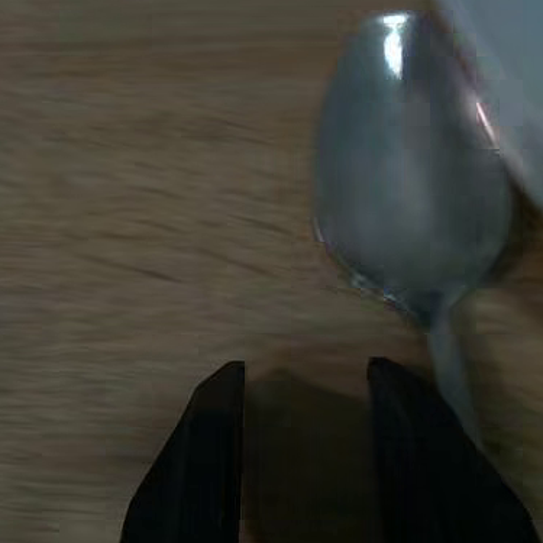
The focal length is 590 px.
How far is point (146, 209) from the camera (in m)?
0.14
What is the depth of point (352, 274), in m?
0.12
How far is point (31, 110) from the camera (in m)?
0.16
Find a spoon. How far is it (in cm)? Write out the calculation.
Pixel: (413, 199)
Opposite edges: (316, 217), (507, 235)
Size in the image = sqrt((507 - 316)^2 + (235 - 217)^2) = 192 px
Real size: about 3.8 cm
Depth = focal length * real size / size in the image = 590 * 3.8 / 192 = 11.7 cm
